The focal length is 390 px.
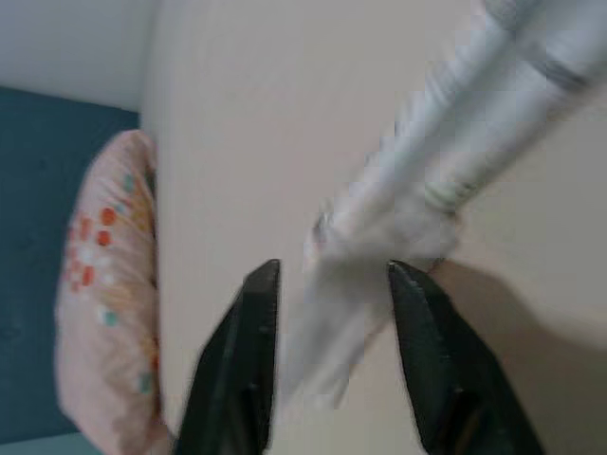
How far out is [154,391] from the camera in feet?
2.031

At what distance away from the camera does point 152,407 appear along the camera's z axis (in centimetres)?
61.3

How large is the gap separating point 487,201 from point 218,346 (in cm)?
7.3

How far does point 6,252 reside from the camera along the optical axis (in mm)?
898

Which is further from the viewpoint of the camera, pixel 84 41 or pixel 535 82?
pixel 84 41

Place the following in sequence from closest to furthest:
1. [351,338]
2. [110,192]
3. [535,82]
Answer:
[535,82], [351,338], [110,192]

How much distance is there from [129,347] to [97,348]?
0.050 m

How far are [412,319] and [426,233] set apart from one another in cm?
3.2

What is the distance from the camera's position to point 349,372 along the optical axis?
0.412 ft

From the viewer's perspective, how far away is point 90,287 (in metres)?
0.638

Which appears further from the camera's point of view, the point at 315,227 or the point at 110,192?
the point at 110,192

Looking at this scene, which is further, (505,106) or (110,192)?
(110,192)

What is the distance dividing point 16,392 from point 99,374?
0.413m

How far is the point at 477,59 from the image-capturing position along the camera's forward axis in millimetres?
93

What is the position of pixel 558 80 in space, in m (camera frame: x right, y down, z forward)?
(0.053, -0.029, 0.079)

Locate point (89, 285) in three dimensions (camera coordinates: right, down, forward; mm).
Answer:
(-360, 110, 639)

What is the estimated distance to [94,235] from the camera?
0.677m

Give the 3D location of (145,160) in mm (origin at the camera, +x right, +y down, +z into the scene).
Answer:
(-340, -129, 820)

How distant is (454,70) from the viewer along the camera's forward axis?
3.87 inches

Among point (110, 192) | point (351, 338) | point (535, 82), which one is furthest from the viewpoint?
point (110, 192)

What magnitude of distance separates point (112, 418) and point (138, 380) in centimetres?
6.3

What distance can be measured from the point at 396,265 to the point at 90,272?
0.671 m

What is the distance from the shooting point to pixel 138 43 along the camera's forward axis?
893mm
